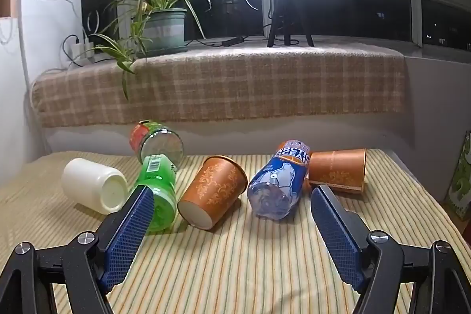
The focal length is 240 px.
Measured from the camera, the cream paper cup near x=95, y=185 is 0.290m away.
Edge to edge, the orange patterned paper cup near x=221, y=180 spans 0.058m.
In the real world, the longest dimension of the orange patterned paper cup near x=221, y=180 is about 0.102m.
Along the camera's viewing axis, the green plastic bottle near x=157, y=175 is 0.316m out.
The actual distance between the green plastic bottle near x=157, y=175 and the cream paper cup near x=95, y=185 is close to 0.091m.
